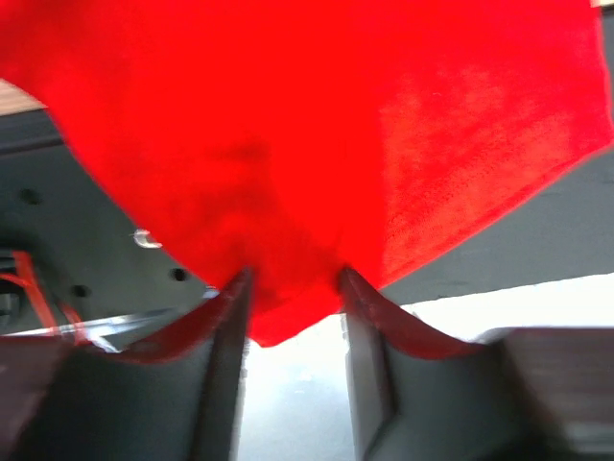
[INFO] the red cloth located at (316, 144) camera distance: 127 mm
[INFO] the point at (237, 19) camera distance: 113 mm
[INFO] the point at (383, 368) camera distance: 76 mm
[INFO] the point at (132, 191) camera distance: 135 mm
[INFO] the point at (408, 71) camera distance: 121 mm
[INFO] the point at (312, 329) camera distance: 169 mm
